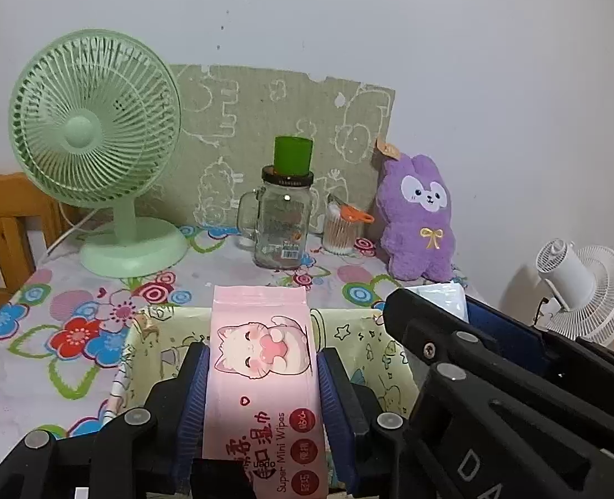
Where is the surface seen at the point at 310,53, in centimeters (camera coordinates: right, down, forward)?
(1.5, -31.4, 48.8)

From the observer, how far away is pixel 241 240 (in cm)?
55.7

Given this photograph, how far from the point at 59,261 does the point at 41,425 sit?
0.981 feet

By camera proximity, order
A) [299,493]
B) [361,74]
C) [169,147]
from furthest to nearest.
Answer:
[361,74] > [169,147] > [299,493]

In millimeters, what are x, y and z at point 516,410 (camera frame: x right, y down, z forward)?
(42, 30, 52)

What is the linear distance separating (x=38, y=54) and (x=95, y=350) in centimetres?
33.2

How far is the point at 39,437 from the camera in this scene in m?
0.053

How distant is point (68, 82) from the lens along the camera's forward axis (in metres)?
0.257

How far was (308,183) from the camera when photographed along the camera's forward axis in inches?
17.70

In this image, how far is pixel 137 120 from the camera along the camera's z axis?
30.5 cm

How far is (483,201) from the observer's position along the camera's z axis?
65.7 cm

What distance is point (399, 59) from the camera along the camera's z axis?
50.8 centimetres

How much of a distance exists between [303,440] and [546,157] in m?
0.822

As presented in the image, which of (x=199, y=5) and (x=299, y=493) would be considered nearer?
(x=299, y=493)

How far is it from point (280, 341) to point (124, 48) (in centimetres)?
32.7

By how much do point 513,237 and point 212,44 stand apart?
2.442 ft

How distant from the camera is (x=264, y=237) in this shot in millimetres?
470

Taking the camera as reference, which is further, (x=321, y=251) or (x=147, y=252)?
(x=321, y=251)

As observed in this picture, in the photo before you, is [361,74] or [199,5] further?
[361,74]

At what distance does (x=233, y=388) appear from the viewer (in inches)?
4.13

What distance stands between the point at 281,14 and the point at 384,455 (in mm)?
569

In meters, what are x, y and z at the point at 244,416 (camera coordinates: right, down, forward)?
(-0.019, 0.053, 0.098)

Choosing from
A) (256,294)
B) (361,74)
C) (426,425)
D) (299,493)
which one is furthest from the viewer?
(361,74)
